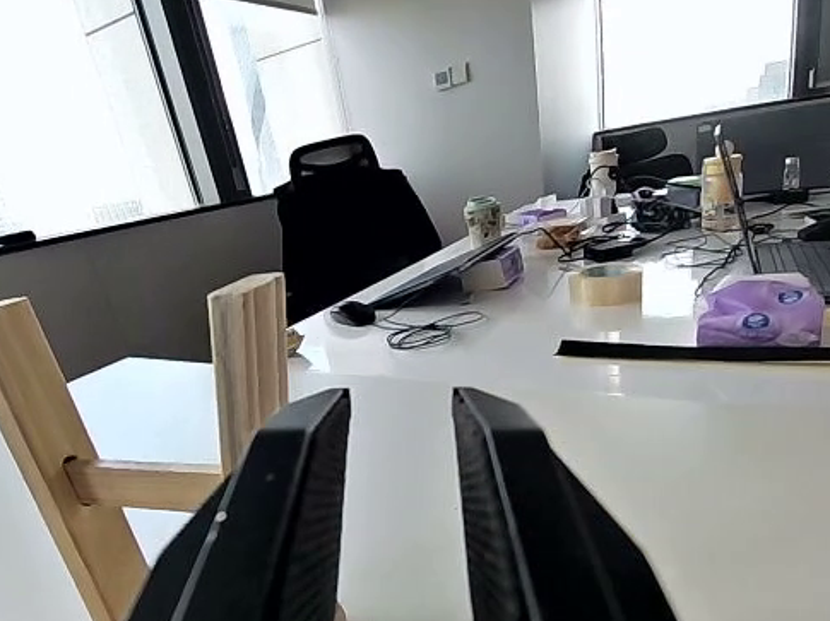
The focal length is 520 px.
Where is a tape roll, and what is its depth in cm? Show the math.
Position in the image: (604, 286)
Opposite edges: (569, 285), (640, 285)
Size in pixels = 640 − 569 = 71 px
True size ≈ 10.0 cm
Depth = focal length × true size ÷ size in pixels = 520 × 10.0 ÷ 71 = 73.2 cm
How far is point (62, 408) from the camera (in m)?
0.262
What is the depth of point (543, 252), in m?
1.105
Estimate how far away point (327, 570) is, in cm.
7.6
